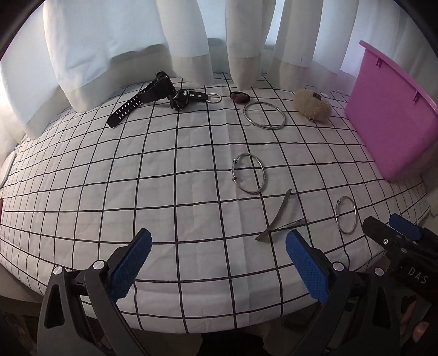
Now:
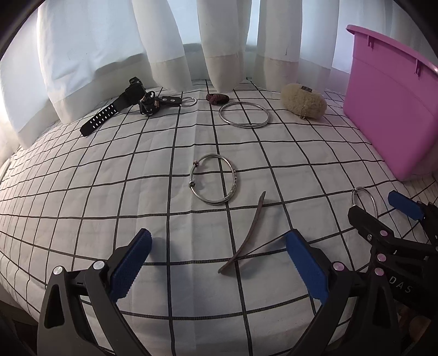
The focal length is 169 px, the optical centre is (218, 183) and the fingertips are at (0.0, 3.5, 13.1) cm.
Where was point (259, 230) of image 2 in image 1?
[283, 212]
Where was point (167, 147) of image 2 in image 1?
[206, 144]
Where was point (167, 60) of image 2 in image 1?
[192, 56]
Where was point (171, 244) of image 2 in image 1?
[224, 223]
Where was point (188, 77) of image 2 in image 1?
[211, 73]
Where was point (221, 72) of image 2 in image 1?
[243, 72]
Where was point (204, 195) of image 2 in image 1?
[244, 186]
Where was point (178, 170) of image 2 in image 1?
[221, 166]
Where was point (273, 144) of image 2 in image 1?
[289, 145]
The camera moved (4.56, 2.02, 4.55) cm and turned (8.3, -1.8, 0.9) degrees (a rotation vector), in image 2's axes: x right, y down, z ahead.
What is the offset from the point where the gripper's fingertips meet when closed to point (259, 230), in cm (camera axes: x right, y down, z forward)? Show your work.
In image 1: (283, 212)
Lens distortion: too large to triangulate
Depth by eye ≈ 11.7 cm
Right of the camera ≈ 3.0 cm
Down from the camera ≈ 3.4 cm
From the fingertips = (right, down, depth) - fingertips = (3.0, 3.4, 11.7) - (0.0, 3.5, 13.1) = (3.0, -0.1, -1.4) cm
Between the fingers? maybe
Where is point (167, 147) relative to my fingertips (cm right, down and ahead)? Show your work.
In image 1: (206, 144)
Lens distortion: small
Without the rotation = (206, 144) rotated by (-8.3, 1.8, -0.9) degrees = (211, 169)
Parallax in x = 211 - 167 = 44 px
Pixels from centre = 211 - 218 = -7 px
Depth = (focal length * move right - pixels from centre * move ahead) / parallax = (169 * 4.56 - (-7) * 4.55) / 44 = (770.64 - (-31.85)) / 44 = 802.49 / 44 = 18.2 cm
Right of the camera ≈ -5.9 cm
Down from the camera ≈ -4.1 cm
From the fingertips = (right, down, depth) - fingertips = (-5.9, -4.1, 18.2) - (0.0, 3.5, 13.1) = (-5.9, -7.6, 5.1) cm
Between the fingers? no
